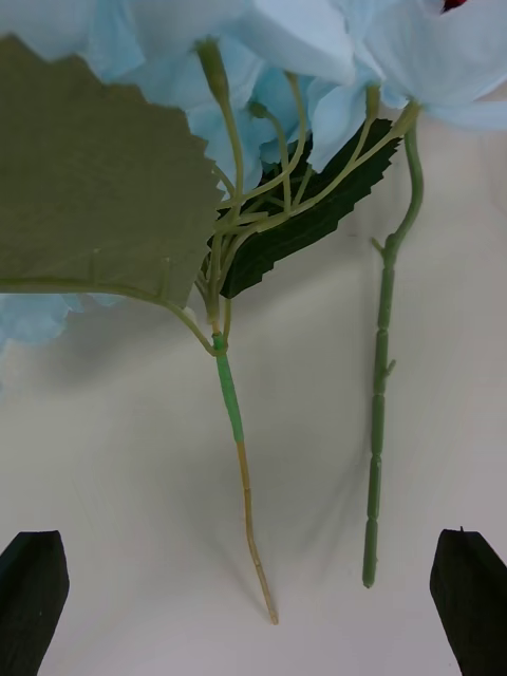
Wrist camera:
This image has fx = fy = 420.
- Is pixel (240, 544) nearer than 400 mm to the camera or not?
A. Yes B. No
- A
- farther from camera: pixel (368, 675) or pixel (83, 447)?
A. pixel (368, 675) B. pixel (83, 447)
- A
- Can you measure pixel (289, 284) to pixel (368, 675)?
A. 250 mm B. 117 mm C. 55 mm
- A
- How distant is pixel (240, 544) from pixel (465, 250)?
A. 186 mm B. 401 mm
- A
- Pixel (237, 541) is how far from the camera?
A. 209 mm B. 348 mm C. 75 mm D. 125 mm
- A
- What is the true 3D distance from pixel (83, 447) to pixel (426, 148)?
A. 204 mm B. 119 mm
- A
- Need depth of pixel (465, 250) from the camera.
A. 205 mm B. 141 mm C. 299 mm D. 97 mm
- A
